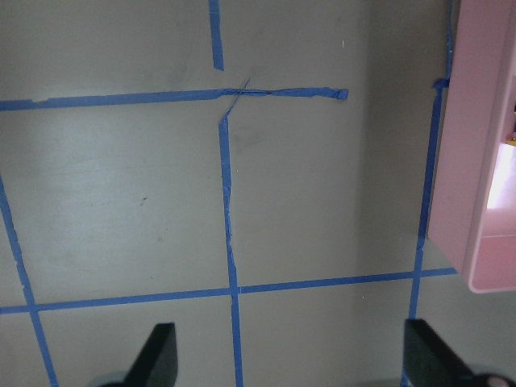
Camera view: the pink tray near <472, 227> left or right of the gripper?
right
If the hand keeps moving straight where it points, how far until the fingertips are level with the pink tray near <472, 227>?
about 21.4 cm
